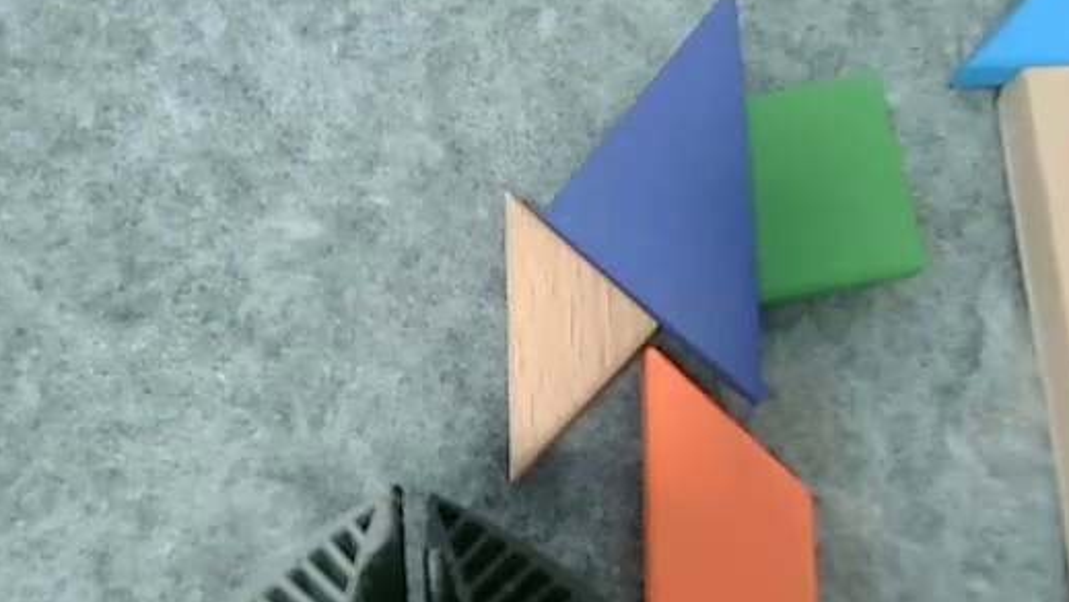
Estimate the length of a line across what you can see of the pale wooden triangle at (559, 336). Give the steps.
True size ≈ 2.1 cm
Edge pixels: (507, 338), (653, 335)
Apparent size = √((653 − 507)² + (338 − 335)²) = 146 px
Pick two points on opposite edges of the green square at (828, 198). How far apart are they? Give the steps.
True size ≈ 3.2 cm
Edge pixels: (806, 83), (846, 290)
Apparent size = √((846 − 806)² + (290 − 83)²) = 211 px
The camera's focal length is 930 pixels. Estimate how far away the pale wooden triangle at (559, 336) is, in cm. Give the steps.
Depth = focal length × true size / apparent size = 930 × 2.1 / 146 = 13.4 cm
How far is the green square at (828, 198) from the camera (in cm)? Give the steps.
Depth = focal length × true size / apparent size = 930 × 3.2 / 211 = 14.1 cm
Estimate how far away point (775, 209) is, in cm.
14.2
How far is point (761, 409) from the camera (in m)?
0.145
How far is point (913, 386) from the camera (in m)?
0.147
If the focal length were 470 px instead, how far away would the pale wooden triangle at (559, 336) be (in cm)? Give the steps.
Depth = focal length × true size / apparent size = 470 × 2.1 / 146 = 6.8 cm
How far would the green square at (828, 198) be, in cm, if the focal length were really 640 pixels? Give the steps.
Depth = focal length × true size / apparent size = 640 × 3.2 / 211 = 9.7 cm
